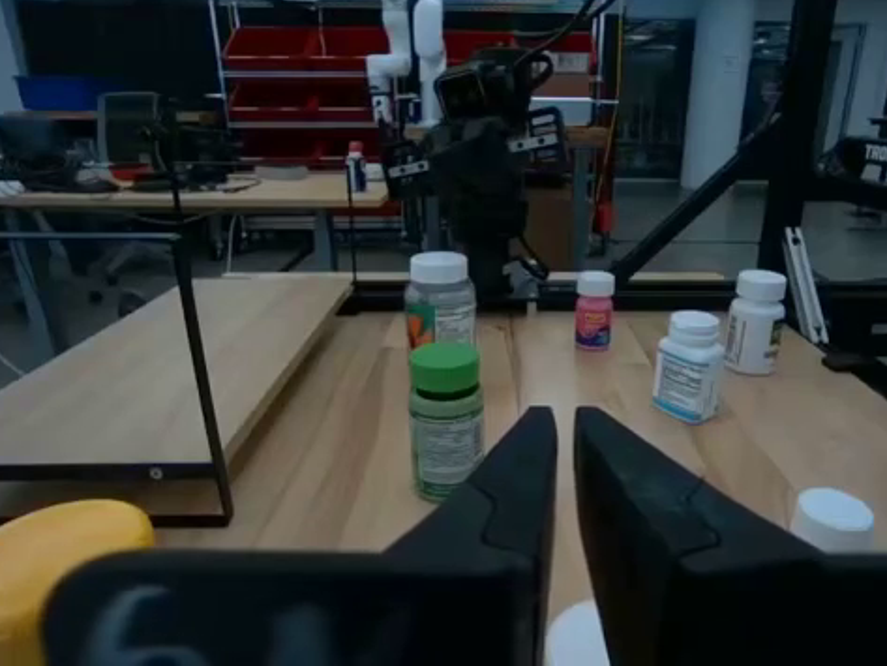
### If the photo is revealed on screen with an upward wipe, which of the small white bottle at <691, 353> or the white cap at <833, 516> shows up first?
1. the small white bottle
2. the white cap
2

### For someone looking through this camera's viewfinder, is the small white bottle at <691, 353> on their right or left?
1. left
2. right
2

### If you stood in front of the camera looking at it, would the small white bottle at <691, 353> be on your right?
1. no
2. yes
1

### If the gripper must move toward the white cap at <833, 516>, should it shift left or right in this view?
1. left
2. right
2

